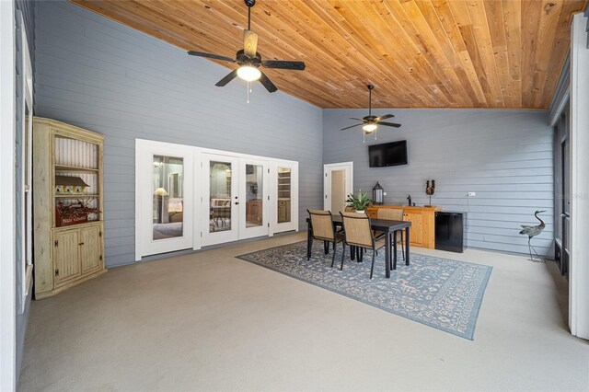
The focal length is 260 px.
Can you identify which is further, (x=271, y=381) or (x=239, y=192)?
(x=239, y=192)

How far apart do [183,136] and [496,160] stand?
6.14 m

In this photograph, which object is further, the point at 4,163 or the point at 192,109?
the point at 192,109

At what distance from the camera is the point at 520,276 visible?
3709 millimetres

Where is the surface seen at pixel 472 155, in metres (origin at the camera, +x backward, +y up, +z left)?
(-5.48, 0.86, -3.73)

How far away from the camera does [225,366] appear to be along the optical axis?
184cm

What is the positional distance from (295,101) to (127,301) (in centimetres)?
611

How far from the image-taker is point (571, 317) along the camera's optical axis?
2248 mm

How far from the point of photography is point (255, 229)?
21.1 ft

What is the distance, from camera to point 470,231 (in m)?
5.51

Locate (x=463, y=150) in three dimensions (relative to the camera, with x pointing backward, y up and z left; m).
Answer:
(-5.61, 0.98, -3.62)

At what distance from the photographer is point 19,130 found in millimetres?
1909

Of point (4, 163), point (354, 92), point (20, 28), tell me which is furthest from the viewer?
point (354, 92)

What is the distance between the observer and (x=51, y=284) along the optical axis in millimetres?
3047

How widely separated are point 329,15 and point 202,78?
10.4ft

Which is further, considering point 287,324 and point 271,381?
point 287,324

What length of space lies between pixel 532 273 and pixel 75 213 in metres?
6.50

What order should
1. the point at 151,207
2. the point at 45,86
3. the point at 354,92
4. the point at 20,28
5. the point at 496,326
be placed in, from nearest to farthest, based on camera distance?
1. the point at 20,28
2. the point at 496,326
3. the point at 45,86
4. the point at 151,207
5. the point at 354,92

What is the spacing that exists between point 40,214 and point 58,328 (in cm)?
143

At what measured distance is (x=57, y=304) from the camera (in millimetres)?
2809

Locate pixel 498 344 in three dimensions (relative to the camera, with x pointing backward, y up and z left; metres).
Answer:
(-2.09, -1.18, -1.62)

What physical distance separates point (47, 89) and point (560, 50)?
20.4 ft

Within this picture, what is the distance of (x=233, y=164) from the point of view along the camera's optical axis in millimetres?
5875
